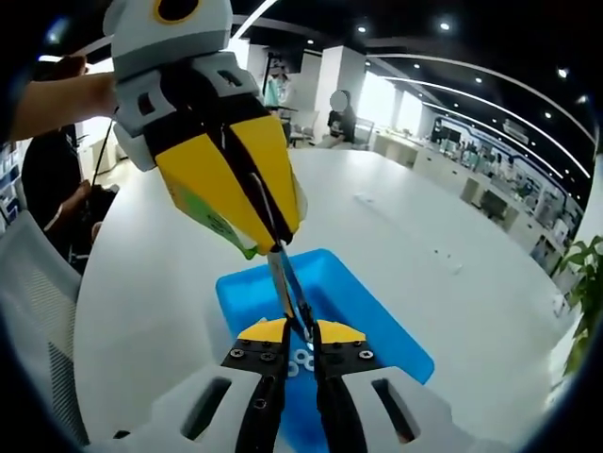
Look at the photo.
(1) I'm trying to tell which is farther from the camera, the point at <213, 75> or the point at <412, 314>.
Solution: point at <412, 314>
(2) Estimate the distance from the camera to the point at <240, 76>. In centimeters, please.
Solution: 8.0
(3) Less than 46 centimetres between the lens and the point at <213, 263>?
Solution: Yes
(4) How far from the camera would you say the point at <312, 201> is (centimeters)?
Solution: 41.7
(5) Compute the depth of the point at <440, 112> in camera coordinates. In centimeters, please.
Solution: 391.7
